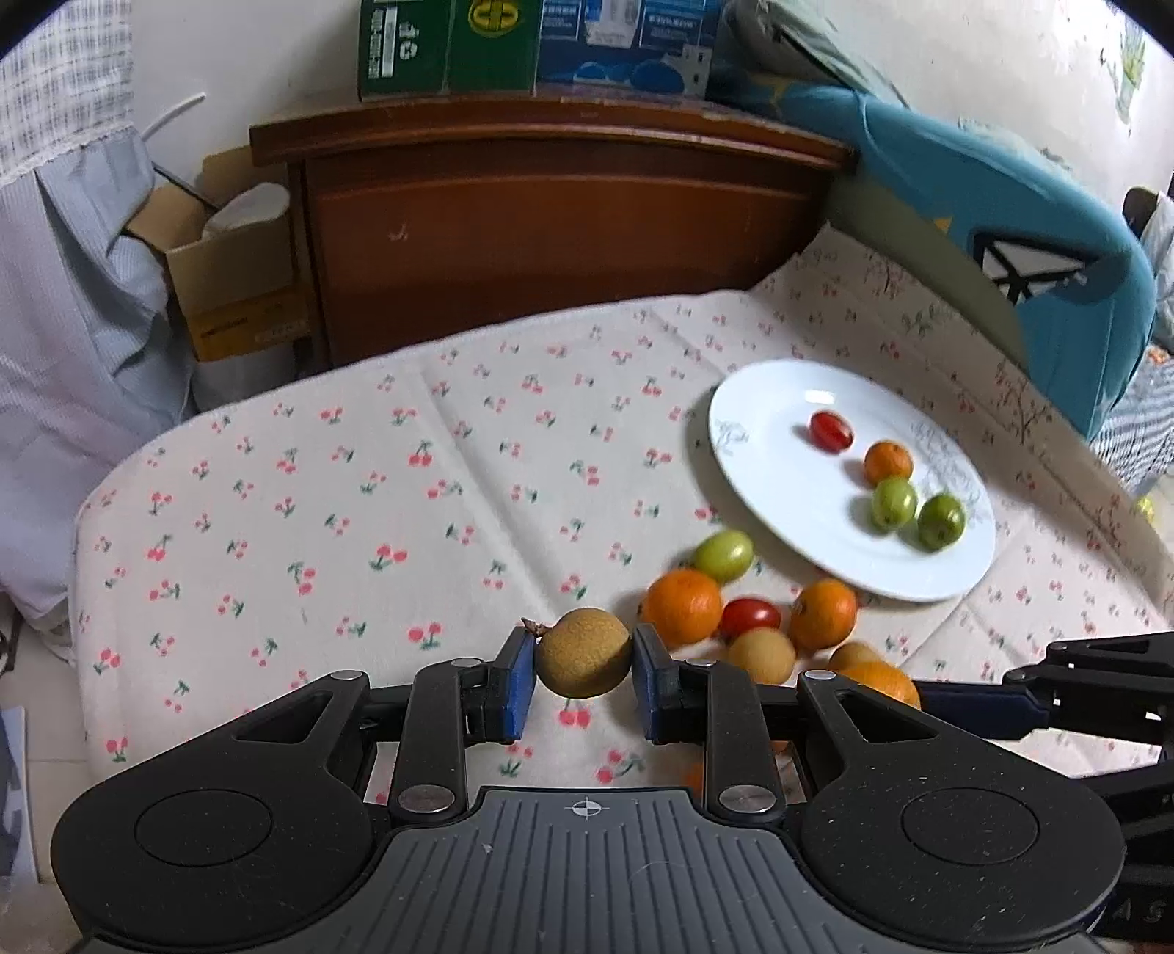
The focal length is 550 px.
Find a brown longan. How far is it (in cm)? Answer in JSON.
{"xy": [584, 653], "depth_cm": 13.7}
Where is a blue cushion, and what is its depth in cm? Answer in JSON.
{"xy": [991, 220], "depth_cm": 29.2}
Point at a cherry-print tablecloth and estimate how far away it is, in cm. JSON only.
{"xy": [367, 514], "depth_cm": 25.3}
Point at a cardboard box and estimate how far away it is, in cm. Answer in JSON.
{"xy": [228, 279], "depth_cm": 39.4}
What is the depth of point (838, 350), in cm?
42.4
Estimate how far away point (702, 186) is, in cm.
38.6
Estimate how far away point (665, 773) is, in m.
0.188
